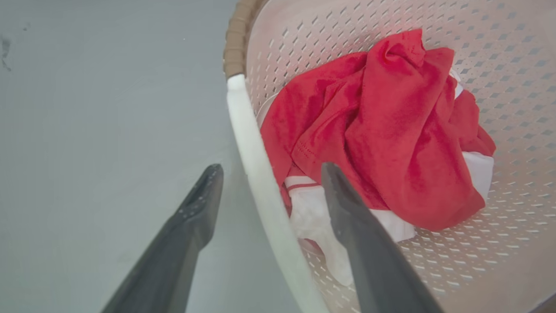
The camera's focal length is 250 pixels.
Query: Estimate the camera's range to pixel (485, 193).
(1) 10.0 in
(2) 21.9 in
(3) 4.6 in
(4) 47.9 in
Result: 1
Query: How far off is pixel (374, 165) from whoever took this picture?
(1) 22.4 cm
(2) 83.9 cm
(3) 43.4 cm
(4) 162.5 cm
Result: 1
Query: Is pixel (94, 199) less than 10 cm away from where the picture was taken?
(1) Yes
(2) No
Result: 2
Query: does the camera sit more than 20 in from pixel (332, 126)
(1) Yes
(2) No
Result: 2
